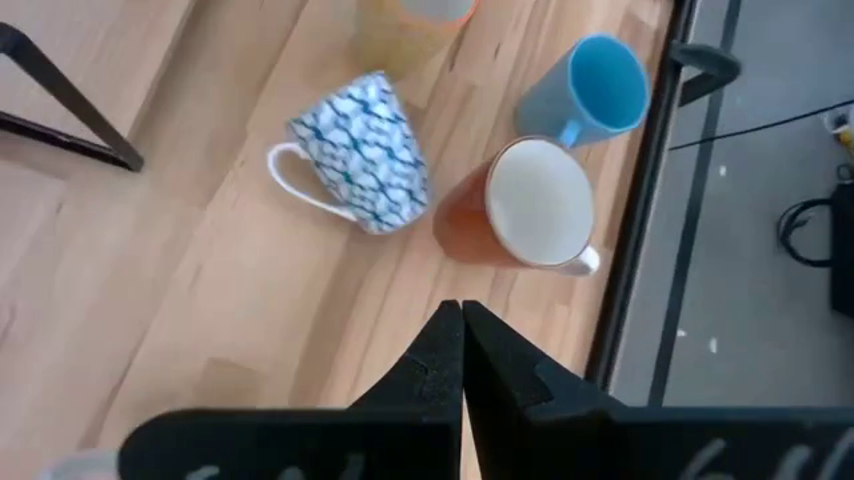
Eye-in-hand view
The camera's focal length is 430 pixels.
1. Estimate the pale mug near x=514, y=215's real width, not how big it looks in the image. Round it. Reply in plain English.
Looks like 11 centimeters.
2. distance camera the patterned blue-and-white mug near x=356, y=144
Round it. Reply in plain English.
About 29 centimeters.
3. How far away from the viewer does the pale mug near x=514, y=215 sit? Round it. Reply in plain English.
Close to 30 centimeters.
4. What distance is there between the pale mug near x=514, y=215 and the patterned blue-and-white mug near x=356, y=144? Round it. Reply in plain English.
My estimate is 12 centimeters.
